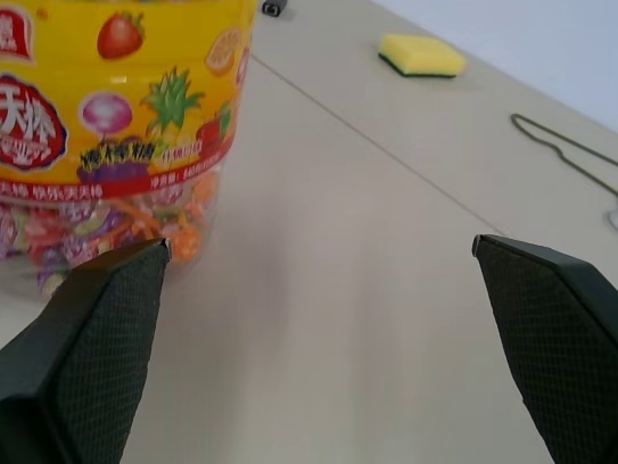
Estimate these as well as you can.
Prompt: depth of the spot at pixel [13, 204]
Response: 145 mm

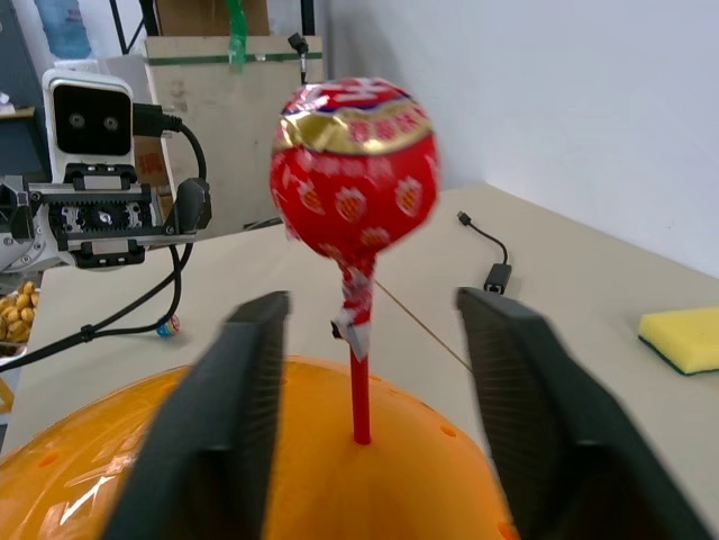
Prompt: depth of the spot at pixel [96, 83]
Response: 258 mm

